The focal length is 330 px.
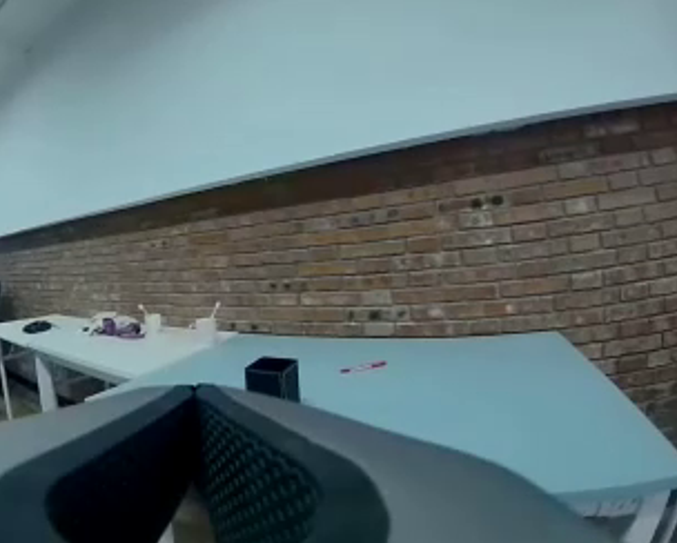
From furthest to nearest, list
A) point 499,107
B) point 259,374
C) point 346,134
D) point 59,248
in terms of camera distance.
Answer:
point 59,248 → point 346,134 → point 499,107 → point 259,374

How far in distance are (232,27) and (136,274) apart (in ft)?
4.132

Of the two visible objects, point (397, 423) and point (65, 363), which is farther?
point (65, 363)

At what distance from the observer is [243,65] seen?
3.529ft

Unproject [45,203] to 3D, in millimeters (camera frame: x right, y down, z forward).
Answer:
(-1784, -399, 1520)

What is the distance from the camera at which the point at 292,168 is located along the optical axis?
1.121 metres

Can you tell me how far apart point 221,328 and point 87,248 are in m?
1.061

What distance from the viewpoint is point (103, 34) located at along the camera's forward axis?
125.0 cm

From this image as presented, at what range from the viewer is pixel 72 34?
1327 millimetres

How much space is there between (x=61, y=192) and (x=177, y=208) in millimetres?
882

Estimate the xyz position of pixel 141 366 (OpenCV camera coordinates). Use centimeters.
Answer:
(-57.6, 31.4, 90.2)

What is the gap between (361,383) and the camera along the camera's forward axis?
0.833 meters

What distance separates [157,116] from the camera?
47.73 inches

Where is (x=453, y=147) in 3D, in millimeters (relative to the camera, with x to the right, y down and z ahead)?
(370, -365, 1057)

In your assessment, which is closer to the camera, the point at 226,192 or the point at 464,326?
the point at 464,326

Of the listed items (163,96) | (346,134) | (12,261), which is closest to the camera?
(346,134)

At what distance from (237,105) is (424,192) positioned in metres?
0.714

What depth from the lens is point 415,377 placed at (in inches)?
33.72

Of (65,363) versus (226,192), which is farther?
(226,192)

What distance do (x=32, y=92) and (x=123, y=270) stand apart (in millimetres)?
1643

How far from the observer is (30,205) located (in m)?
1.584

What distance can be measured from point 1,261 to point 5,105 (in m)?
1.507

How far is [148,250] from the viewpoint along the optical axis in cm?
145.7
